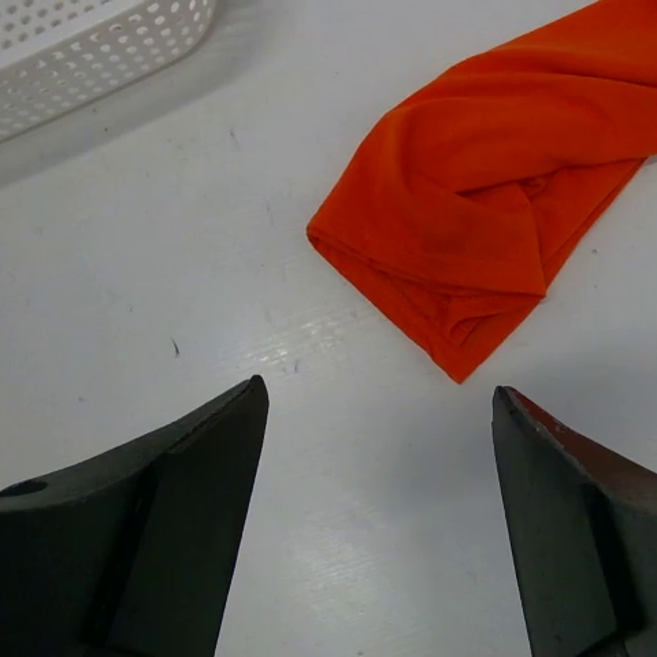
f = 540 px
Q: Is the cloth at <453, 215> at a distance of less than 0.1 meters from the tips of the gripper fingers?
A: no
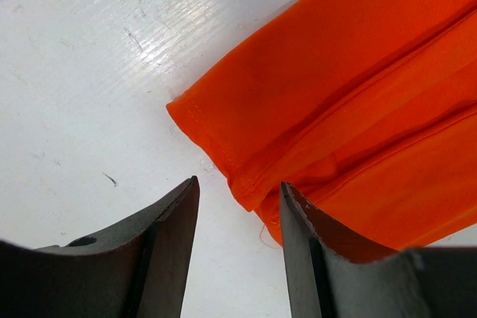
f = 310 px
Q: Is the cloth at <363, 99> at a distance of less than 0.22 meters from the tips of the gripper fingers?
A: yes
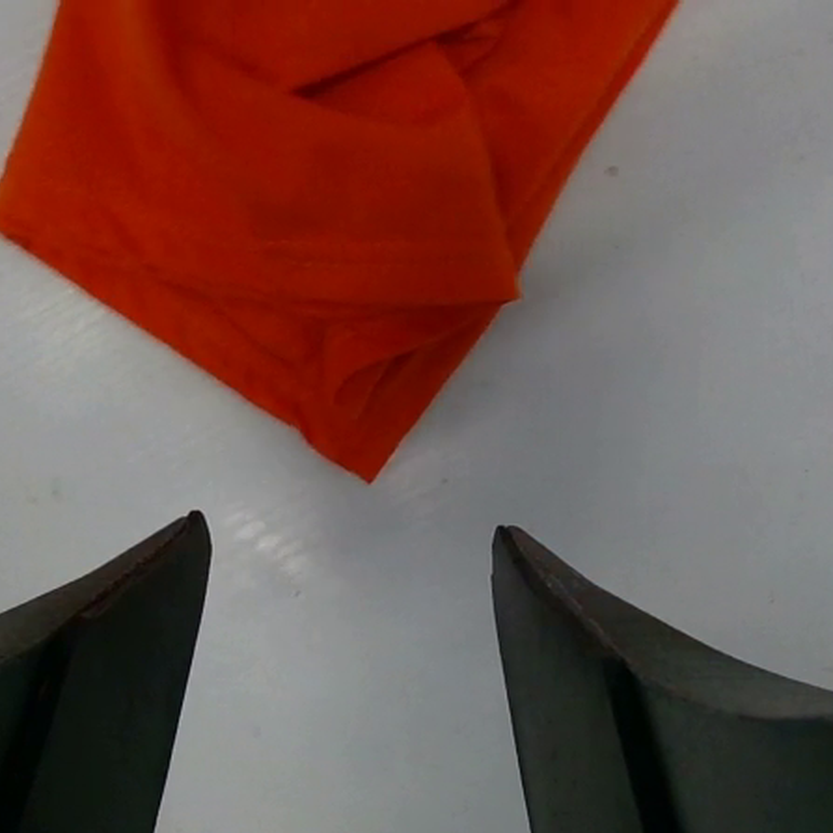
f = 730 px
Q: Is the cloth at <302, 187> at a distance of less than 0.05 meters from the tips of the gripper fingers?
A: no
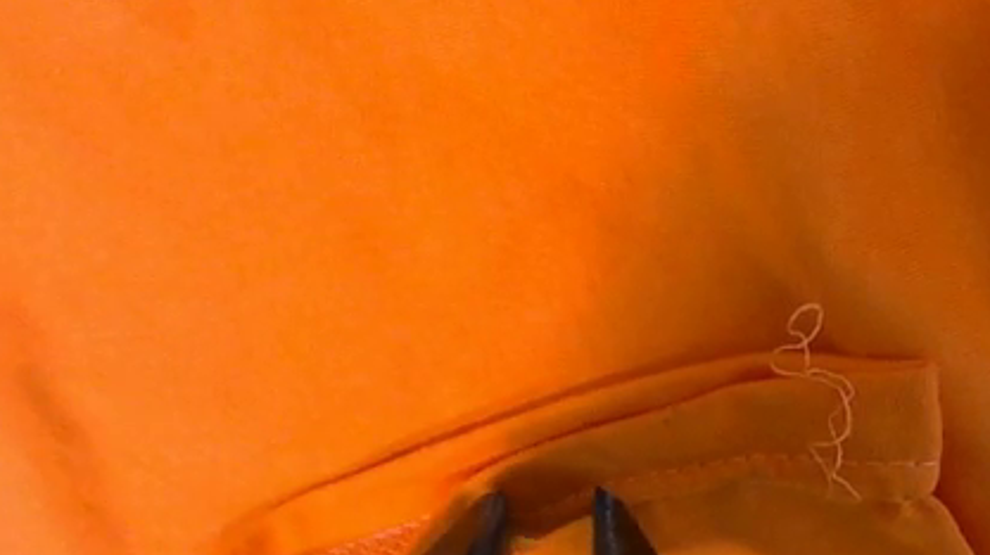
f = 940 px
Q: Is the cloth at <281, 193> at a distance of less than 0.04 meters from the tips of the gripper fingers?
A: no
